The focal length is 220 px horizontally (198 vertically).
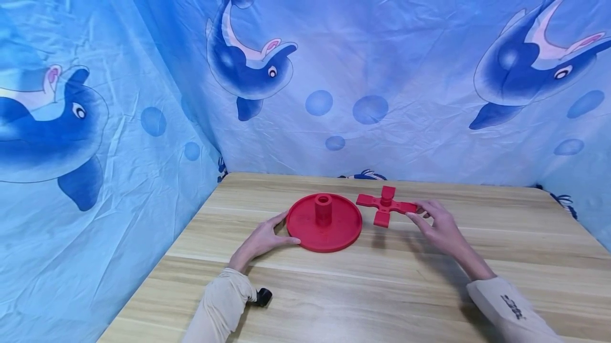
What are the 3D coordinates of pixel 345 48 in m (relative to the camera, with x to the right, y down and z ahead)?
(0.075, -0.298, 0.482)

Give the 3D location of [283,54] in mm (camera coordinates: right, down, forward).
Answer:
(-63, -302, 515)

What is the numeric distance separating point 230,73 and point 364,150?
430 millimetres

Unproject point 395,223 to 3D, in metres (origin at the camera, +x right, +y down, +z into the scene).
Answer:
(0.220, 0.152, 0.576)

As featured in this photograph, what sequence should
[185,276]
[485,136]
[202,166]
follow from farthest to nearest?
[202,166], [485,136], [185,276]

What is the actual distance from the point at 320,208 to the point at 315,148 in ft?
0.752

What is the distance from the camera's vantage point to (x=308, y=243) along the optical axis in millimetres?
545

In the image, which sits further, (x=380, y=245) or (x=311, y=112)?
(x=311, y=112)

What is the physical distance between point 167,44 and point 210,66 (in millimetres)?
128

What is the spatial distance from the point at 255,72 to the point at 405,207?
50.5 cm

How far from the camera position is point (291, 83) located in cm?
55.8

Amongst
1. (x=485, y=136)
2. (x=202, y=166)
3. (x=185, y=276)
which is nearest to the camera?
(x=185, y=276)

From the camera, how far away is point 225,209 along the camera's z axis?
647mm

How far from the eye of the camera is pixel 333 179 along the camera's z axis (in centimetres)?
74.0

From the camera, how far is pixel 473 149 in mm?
603

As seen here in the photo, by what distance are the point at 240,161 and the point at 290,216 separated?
30.8 centimetres

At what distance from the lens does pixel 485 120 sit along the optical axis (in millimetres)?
548

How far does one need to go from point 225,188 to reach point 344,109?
1.540 feet

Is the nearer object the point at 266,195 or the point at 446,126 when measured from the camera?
the point at 446,126

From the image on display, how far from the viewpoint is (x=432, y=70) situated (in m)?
0.487

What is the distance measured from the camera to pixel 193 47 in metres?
0.545

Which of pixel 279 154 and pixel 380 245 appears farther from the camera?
pixel 279 154

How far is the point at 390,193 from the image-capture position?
20.34 inches
